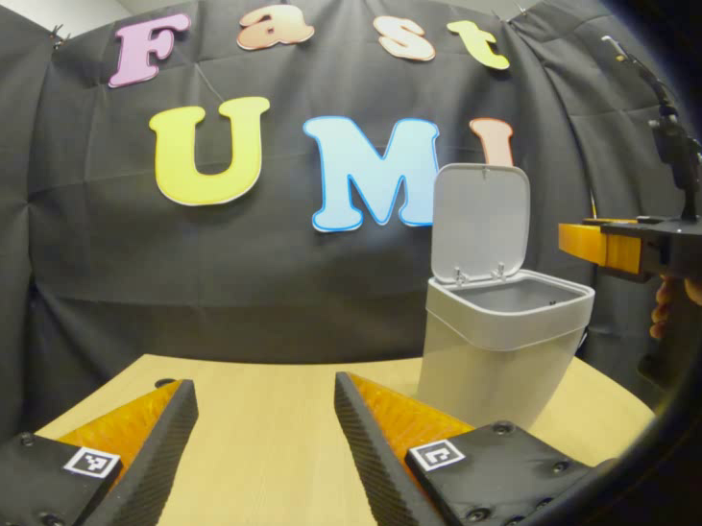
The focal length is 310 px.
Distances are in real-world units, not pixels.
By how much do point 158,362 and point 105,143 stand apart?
2.630ft

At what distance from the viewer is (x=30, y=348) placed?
1.846ft

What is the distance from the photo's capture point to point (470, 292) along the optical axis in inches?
20.65

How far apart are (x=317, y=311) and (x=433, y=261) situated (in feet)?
1.324

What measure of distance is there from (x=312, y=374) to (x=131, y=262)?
2.056ft

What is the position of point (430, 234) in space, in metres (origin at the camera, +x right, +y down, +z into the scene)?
(0.228, -0.085, 0.844)

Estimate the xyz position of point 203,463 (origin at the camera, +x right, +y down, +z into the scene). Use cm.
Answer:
(-20.3, 38.3, 36.1)

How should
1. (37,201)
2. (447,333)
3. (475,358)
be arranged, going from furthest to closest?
(37,201) > (447,333) > (475,358)

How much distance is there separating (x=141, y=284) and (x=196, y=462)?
23.82 inches

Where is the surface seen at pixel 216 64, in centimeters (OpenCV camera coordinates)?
(-36.5, -71.4, 70.7)

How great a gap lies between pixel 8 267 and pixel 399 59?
1507 millimetres

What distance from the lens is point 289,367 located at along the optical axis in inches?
30.21

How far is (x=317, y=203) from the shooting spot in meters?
0.789

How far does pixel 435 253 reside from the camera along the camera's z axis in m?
0.513

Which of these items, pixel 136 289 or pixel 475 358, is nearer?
pixel 475 358

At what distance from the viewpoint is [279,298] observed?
2.567ft

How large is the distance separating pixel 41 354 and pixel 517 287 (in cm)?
141.1

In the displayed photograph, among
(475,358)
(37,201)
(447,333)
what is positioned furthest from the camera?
(37,201)

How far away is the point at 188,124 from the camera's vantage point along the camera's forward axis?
0.693 meters

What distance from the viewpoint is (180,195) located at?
2.320 ft

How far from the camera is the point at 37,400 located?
0.526m

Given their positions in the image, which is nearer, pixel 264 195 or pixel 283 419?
pixel 283 419

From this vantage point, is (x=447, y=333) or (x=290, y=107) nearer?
(x=447, y=333)
